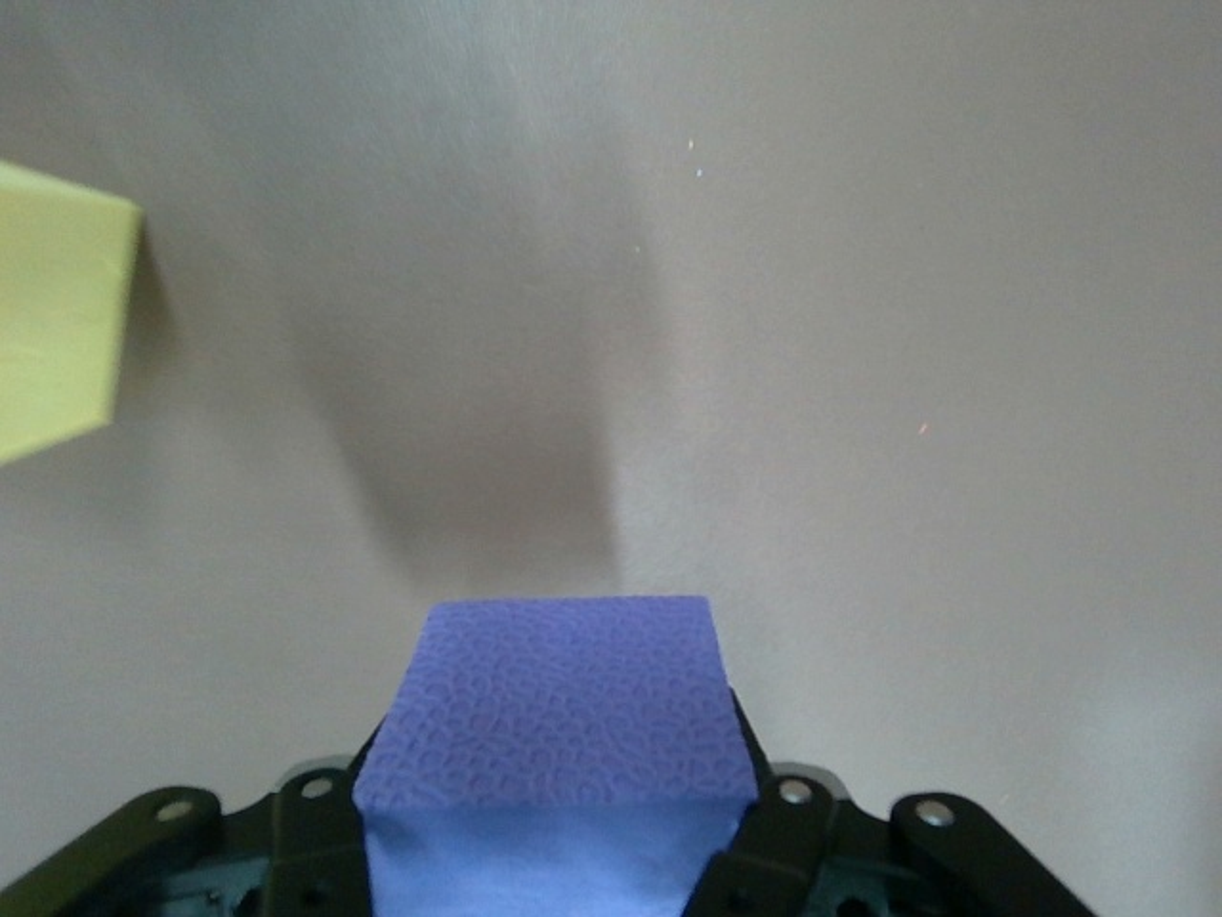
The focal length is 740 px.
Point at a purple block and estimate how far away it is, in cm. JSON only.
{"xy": [558, 768], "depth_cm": 11.0}
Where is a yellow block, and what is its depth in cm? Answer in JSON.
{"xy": [69, 237], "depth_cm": 16.5}
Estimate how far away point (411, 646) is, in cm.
23.3
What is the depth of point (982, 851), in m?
0.098
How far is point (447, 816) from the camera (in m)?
0.104
